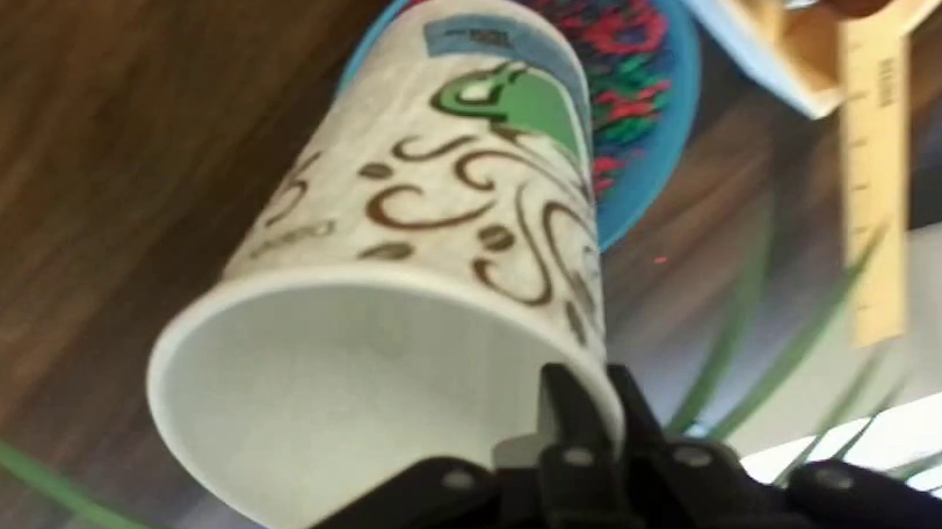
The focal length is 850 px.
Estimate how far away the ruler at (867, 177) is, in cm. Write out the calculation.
True size ≈ 3.3 cm
Edge pixels: (843, 177), (909, 177)
Size in pixels = 909 - 843 = 66 px
Depth = focal length × true size / size in pixels = 850 × 3.3 / 66 = 42.5 cm
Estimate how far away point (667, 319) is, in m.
0.574
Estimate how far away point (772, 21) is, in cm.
38.3
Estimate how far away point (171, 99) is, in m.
0.384
